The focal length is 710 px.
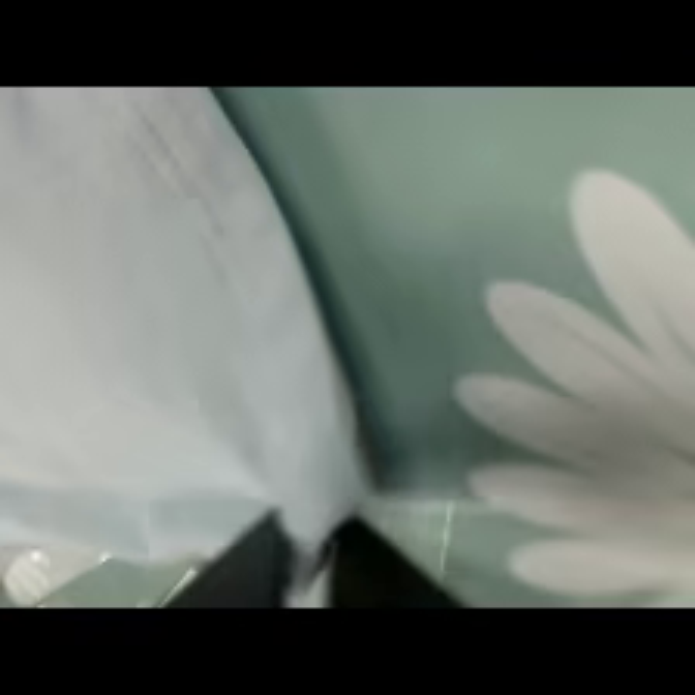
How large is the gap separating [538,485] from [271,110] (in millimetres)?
88

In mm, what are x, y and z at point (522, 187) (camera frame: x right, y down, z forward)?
(33, -30, 107)

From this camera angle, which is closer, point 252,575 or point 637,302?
point 637,302

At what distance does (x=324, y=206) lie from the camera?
128 millimetres

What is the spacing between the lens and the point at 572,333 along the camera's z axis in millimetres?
117

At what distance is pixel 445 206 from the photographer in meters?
0.12

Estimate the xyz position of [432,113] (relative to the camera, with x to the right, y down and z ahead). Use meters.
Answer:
(0.020, -0.041, 0.108)

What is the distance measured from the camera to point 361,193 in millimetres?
123

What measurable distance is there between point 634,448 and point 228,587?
0.259ft

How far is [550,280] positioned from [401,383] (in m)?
0.04

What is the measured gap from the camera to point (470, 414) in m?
0.14

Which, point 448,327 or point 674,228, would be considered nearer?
point 674,228

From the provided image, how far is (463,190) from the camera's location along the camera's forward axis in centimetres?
11.2

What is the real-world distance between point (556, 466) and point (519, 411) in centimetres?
1.4

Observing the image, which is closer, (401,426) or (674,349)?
(674,349)

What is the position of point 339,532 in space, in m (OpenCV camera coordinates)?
(0.009, 0.034, 0.168)

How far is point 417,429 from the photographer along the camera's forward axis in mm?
149

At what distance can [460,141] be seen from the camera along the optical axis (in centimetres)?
10.8

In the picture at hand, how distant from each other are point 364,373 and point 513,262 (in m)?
0.04

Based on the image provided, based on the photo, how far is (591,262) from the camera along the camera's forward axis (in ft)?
0.35
